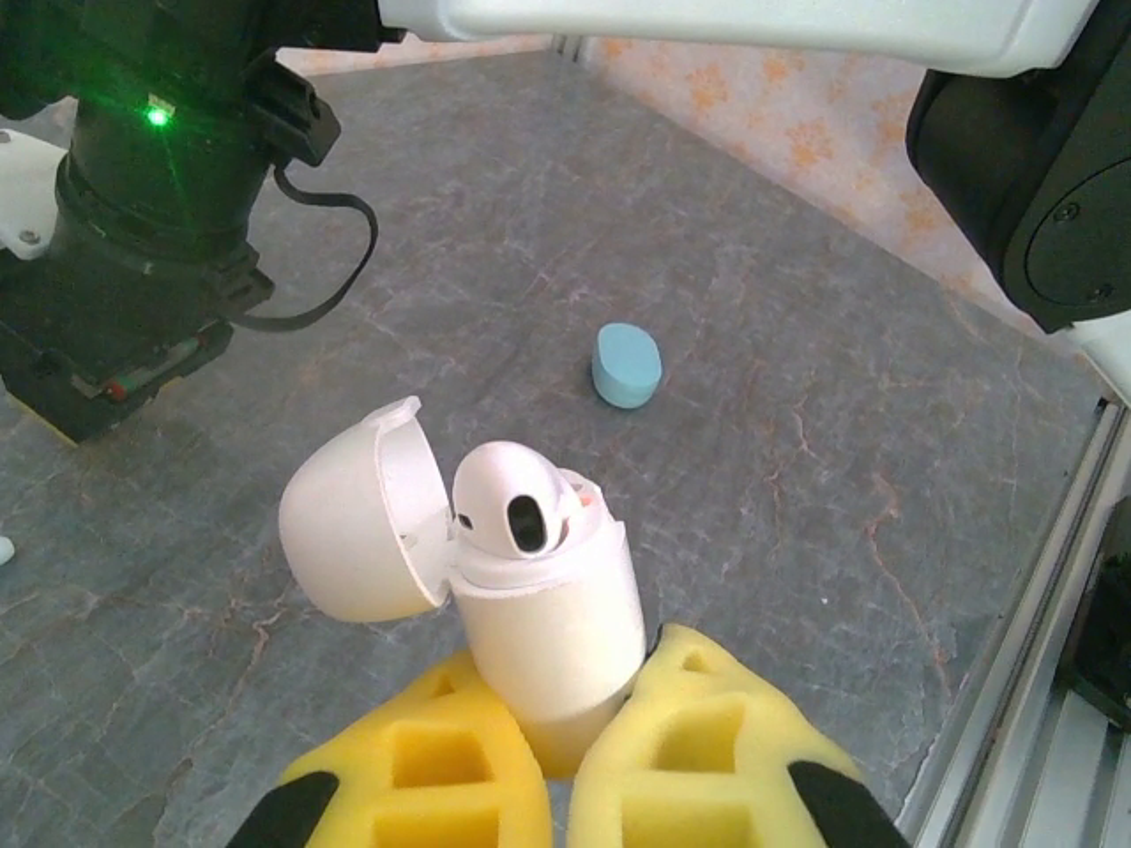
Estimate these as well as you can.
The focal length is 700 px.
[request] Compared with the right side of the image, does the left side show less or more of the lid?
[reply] more
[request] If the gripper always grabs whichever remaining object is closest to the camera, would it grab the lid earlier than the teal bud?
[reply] yes
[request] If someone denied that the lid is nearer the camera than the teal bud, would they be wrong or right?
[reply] wrong
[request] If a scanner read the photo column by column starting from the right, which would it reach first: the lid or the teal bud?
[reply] the teal bud
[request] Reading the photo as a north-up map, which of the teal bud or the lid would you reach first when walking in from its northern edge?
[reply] the teal bud
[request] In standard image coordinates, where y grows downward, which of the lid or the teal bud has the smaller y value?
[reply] the teal bud
